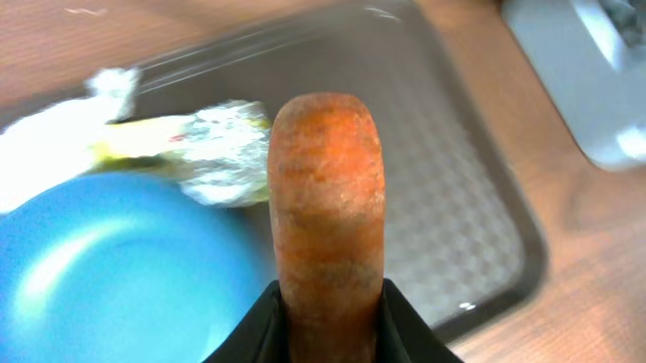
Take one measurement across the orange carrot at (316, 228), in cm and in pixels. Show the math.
Actual size ~ 2.6 cm
Endpoints: (273, 228), (383, 228)
Size in the image = 383 - 273 = 110 px
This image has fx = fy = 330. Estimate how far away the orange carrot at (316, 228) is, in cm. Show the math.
Depth = focal length * actual size / size in the image = 330 * 2.6 / 110 = 7.8 cm
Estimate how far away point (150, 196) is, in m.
0.247
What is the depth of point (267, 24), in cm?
30.9
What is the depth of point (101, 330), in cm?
23.9
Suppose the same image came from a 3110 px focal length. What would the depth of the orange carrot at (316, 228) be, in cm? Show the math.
Depth = focal length * actual size / size in the image = 3110 * 2.6 / 110 = 73.5 cm
